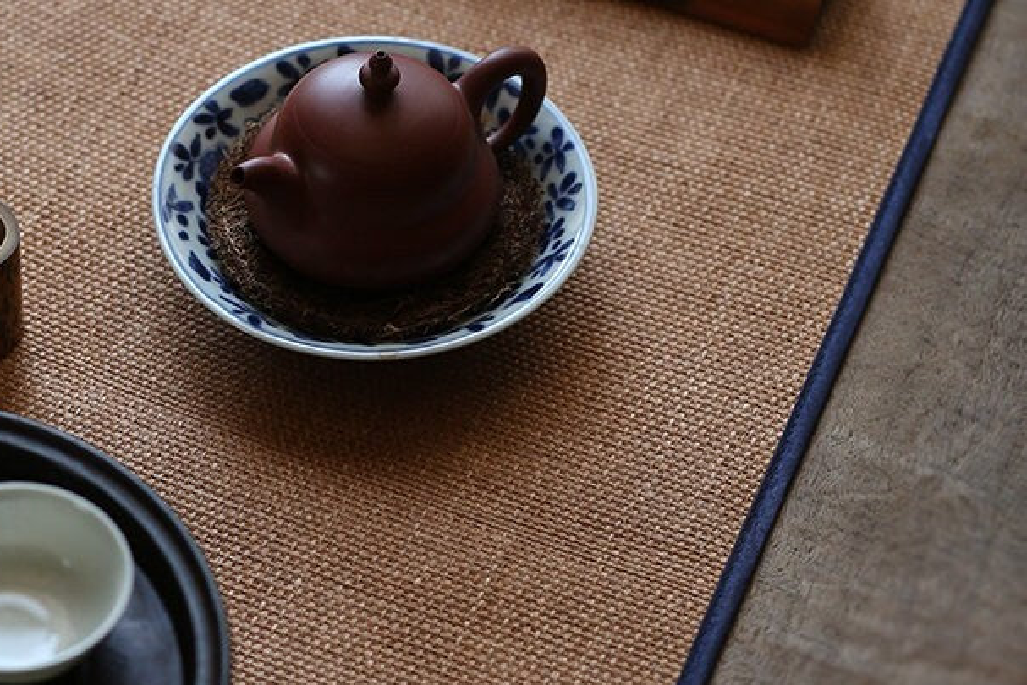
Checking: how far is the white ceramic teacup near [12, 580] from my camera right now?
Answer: Approx. 69.6 cm.
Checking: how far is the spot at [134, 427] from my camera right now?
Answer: Approx. 79.8 cm.
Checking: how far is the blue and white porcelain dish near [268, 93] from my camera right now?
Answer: Approx. 84.3 cm.
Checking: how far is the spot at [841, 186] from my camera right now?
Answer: Approx. 86.4 cm.
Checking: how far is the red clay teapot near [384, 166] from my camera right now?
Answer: Approx. 78.5 cm.
